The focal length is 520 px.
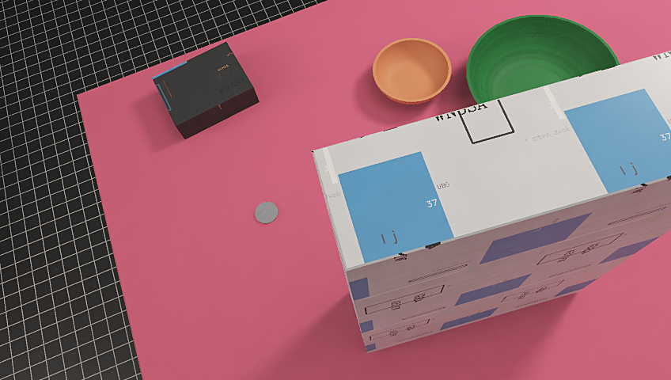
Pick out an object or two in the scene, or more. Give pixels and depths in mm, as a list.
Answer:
- coin (266, 212): 514 mm
- bowl (411, 70): 565 mm
- box (205, 90): 546 mm

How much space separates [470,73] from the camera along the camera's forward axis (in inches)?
20.44

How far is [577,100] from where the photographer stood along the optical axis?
227 millimetres

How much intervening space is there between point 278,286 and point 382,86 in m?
0.232

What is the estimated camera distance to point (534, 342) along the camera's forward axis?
44.5 centimetres

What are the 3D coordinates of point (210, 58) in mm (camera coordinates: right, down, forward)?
(-136, -143, 563)

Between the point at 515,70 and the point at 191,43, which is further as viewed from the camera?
the point at 191,43

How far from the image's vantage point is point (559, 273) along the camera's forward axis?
34.5cm

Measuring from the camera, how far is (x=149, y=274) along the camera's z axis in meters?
0.500

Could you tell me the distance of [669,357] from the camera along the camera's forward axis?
0.431 metres

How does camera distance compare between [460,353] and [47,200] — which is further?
[47,200]

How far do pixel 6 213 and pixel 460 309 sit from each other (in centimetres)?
148.4

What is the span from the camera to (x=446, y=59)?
1.777ft

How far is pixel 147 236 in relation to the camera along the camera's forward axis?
51.6cm

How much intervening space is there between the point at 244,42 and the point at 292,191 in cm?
20.2

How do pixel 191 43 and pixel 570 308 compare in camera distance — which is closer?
pixel 570 308

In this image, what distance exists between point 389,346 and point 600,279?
0.644 feet

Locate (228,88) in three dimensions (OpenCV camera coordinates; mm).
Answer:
(-112, -107, 545)
